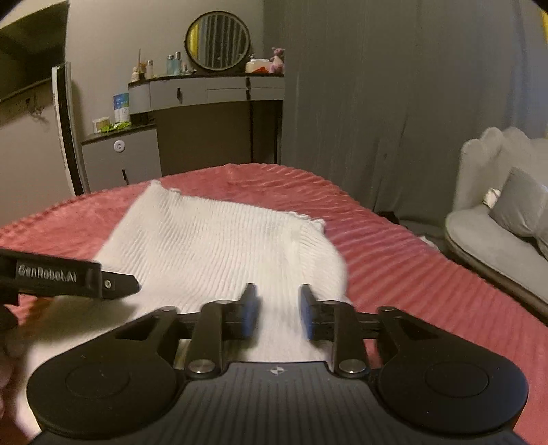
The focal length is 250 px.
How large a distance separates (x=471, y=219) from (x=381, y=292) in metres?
0.448

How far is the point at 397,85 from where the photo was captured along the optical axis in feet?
2.440

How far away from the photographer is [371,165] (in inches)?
37.85

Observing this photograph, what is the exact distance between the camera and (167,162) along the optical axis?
1410 millimetres

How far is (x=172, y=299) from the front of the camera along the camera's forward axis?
0.138m

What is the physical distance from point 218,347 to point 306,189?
1.002 ft

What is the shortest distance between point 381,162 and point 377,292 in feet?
2.852

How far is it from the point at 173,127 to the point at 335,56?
96.5 cm

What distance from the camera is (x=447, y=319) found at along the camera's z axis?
0.508 ft

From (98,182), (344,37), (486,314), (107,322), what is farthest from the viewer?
(98,182)

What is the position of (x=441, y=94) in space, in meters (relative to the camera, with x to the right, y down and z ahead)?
(0.546, -0.460, 0.625)

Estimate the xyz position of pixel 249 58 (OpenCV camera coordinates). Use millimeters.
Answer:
(-173, -1102, 1333)

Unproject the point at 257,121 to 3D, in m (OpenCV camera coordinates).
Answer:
(-0.133, -0.736, 1.566)

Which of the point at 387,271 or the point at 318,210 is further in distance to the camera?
the point at 318,210

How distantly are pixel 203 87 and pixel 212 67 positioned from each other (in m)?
0.361

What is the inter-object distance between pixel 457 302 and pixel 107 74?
5.357ft

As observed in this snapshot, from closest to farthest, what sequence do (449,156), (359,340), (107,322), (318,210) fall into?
1. (359,340)
2. (107,322)
3. (318,210)
4. (449,156)

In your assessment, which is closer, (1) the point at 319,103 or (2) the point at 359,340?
(2) the point at 359,340

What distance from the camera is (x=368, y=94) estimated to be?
857mm

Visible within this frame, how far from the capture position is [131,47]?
95.6 cm

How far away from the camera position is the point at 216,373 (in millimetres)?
56

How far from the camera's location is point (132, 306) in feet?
0.423
